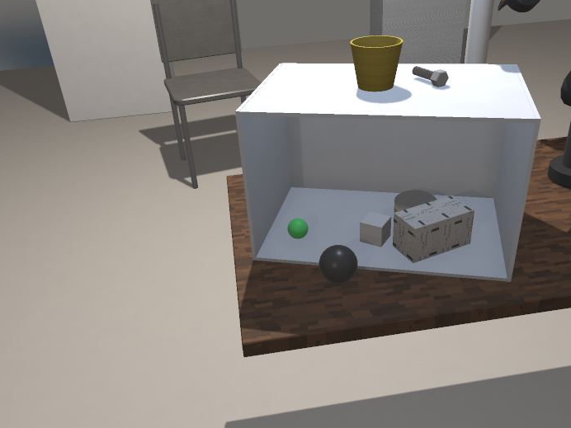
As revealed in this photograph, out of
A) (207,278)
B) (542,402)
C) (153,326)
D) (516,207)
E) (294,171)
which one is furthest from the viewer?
(207,278)

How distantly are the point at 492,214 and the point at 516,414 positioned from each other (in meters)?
0.67

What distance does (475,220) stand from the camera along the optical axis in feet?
3.49

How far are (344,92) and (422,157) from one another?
0.30 metres

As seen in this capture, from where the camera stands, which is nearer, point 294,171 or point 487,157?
point 487,157

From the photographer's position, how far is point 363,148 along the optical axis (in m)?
1.15

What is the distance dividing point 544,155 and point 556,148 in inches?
2.24

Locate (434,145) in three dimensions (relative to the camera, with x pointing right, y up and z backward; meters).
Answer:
(0.308, 0.142, -1.111)

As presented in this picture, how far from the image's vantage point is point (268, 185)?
1057 millimetres

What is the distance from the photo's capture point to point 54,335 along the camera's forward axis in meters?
1.84

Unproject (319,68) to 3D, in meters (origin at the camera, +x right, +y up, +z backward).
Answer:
(0.067, 0.285, -1.059)

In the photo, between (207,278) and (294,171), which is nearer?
(294,171)

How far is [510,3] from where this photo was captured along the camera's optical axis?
1287 mm

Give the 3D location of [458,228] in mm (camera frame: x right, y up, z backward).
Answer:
(311, -27, -963)

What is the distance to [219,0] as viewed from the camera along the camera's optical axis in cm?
273.5

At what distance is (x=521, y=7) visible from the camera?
127.9 cm

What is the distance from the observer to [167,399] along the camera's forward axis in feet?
5.12

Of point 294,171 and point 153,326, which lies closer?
point 294,171

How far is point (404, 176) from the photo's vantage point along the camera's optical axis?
3.813 feet

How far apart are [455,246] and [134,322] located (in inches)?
49.53

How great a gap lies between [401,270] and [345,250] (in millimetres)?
117

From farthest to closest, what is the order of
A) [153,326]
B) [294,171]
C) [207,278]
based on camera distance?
[207,278], [153,326], [294,171]

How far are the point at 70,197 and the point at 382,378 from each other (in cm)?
187.9
